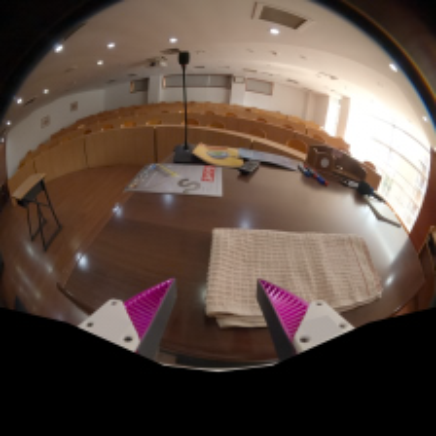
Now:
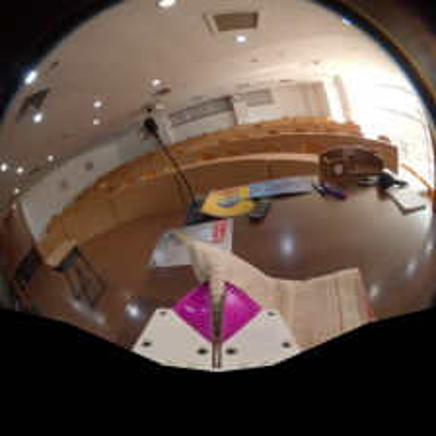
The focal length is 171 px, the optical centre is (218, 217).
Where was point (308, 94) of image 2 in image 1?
[309, 100]
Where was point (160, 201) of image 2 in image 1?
[132, 152]
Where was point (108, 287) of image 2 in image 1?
[63, 229]
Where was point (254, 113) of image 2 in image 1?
[248, 98]
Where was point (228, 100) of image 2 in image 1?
[230, 79]
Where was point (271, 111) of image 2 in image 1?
[266, 102]
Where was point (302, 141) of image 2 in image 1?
[289, 136]
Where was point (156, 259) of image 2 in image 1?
[138, 185]
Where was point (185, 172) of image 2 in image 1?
[166, 129]
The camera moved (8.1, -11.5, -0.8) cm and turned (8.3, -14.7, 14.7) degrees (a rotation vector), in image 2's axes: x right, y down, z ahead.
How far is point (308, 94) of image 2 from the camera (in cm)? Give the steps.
In image 1: (309, 100)
Lens distortion: too large to triangulate
Depth by eye ≈ 483.3 cm
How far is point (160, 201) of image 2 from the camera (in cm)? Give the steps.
In image 1: (132, 152)
Lens distortion: too large to triangulate
Depth by eye ≈ 323.9 cm
